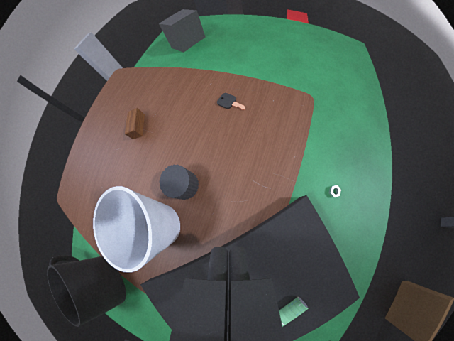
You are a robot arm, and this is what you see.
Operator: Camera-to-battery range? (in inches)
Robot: Somewhere near 4 in.
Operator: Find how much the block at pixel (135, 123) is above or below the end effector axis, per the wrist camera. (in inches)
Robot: 4 in up in the wrist view.
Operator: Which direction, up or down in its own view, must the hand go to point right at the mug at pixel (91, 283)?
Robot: Should be down.
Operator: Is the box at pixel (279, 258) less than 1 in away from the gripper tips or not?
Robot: no
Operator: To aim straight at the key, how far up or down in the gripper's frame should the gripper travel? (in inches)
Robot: 5 in up.
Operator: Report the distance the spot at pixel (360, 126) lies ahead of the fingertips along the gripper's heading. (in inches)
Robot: Around 4 in forward.
